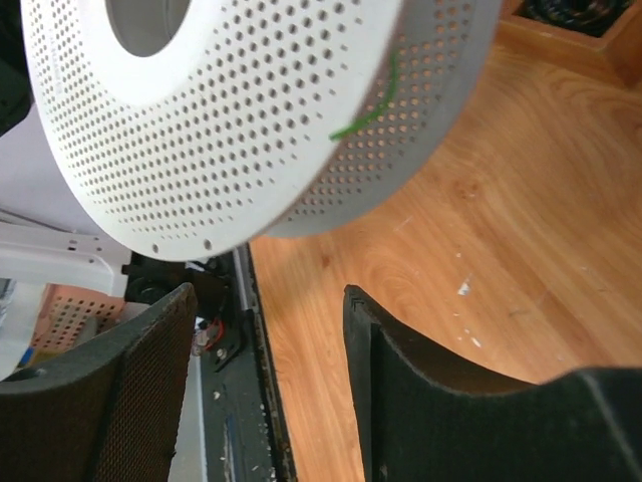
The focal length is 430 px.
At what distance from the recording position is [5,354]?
0.845 metres

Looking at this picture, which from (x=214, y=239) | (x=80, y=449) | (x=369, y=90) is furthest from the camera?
(x=214, y=239)

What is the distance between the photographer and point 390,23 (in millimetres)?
96

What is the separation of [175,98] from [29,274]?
440 mm

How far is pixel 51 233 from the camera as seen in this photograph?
18.81 inches

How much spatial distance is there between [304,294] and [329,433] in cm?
15.1

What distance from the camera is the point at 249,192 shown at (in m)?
0.126

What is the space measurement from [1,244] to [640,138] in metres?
0.573

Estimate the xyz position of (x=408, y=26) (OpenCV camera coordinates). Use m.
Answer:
(0.031, -0.076, 0.155)

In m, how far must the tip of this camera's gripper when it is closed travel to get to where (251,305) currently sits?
0.425

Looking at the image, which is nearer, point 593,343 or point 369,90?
point 369,90

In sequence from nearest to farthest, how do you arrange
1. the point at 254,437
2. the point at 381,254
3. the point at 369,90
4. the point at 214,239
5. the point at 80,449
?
the point at 80,449
the point at 369,90
the point at 214,239
the point at 381,254
the point at 254,437

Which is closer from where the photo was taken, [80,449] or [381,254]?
[80,449]

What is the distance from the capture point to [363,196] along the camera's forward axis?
178mm

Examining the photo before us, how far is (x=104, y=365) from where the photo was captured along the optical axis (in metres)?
0.076

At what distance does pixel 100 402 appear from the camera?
0.070 m

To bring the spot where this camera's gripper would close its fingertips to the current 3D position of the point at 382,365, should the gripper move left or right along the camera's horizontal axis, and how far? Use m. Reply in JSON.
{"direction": "right", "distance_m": 0.030}

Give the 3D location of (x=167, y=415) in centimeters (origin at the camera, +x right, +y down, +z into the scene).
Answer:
(-4.0, 4.5, 10.9)

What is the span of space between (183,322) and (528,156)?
300mm

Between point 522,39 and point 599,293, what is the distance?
0.659ft

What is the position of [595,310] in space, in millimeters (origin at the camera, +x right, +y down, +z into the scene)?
(161, 41, 266)

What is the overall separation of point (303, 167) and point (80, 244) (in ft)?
1.525

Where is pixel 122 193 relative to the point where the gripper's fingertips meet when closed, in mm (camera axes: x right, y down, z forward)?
(-61, -37, 16)

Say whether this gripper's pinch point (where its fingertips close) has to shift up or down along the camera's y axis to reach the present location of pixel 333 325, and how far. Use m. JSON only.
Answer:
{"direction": "down", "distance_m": 0.065}

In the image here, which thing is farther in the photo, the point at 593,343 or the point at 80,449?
the point at 593,343

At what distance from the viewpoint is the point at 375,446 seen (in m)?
0.099

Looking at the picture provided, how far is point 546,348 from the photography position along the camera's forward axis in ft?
0.914
